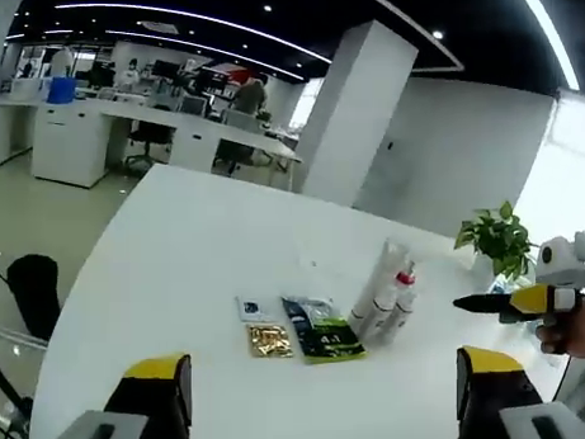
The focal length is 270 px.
**I'd like the distance from the camera to pixel (286, 435). Reply in plain English.**
Pixel (286, 435) appears at a camera distance of 22.9 cm.

**What's nearer the camera in this picture, pixel (400, 265) or pixel (194, 213)? Reply in plain English.**
In the depth comparison of pixel (400, 265) and pixel (194, 213), the closer one is pixel (400, 265).

**What's the range from the camera to pixel (292, 217)? Reply in plain English.**
The camera is separated from pixel (292, 217) by 89.5 cm.

**Estimate how far from the lens pixel (296, 225) is. Reply in plain English.**
Looking through the camera, pixel (296, 225) is about 83.7 cm away.

**Where along the depth axis is pixel (325, 130), counting from the camera? Reply in plain English.**
The image puts pixel (325, 130) at a depth of 265.8 cm.

**does pixel (354, 43) sit further than 160 cm away from the lens
Reply YES or NO.**
YES.

